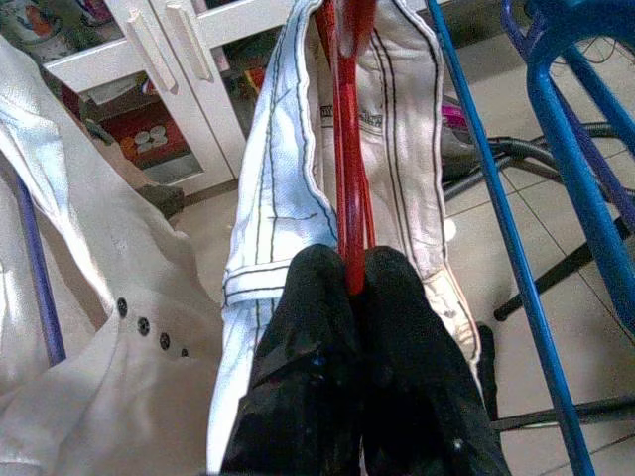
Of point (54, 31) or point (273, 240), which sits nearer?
point (273, 240)

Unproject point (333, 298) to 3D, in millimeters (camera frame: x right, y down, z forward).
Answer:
(3, 11, 70)

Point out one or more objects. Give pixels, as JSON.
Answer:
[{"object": "red hanger", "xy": [348, 148]}]

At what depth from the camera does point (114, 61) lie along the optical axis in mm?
691

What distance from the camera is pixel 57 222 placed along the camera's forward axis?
21.4 cm

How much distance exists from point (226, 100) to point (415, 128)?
687 millimetres

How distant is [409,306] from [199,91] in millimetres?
792

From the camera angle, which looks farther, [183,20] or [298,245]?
[183,20]

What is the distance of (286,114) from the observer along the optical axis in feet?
0.485

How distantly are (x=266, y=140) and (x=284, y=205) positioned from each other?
30 mm

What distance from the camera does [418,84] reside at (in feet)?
0.582

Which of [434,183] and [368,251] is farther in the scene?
[434,183]

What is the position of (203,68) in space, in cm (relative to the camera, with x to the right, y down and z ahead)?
(-20.4, -30.0, 72.6)

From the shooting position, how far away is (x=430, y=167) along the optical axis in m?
0.187

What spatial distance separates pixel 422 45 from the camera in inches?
6.66

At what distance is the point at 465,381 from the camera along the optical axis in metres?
0.060

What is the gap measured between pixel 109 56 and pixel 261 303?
721mm

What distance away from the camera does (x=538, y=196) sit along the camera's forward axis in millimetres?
924
